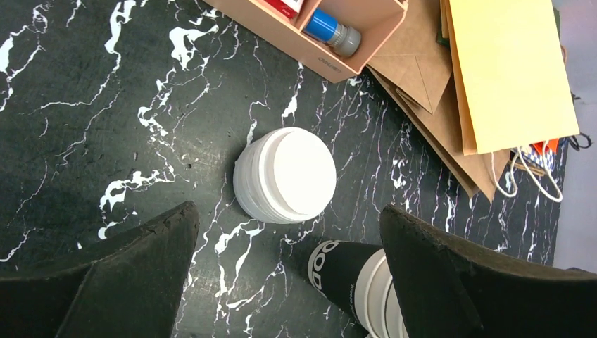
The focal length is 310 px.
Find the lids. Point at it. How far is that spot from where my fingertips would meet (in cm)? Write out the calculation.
Where the fingertips would meet: pixel (288, 208), depth ~ 14.9 cm
Lids: pixel (285, 174), depth ~ 26.3 cm
Ahead = object depth - fingertip depth = 26.3 - 14.9 = 11.4 cm
Right of the fingertips ~ -0.4 cm
Down from the fingertips ~ -1.5 cm
Straight-line distance = sqrt(ahead**2 + right**2 + down**2) = sqrt(11.4**2 + (-0.4)**2 + (-1.5)**2) = 11.5 cm
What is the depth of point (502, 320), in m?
0.06
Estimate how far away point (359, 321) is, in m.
0.27
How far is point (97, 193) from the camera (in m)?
0.25
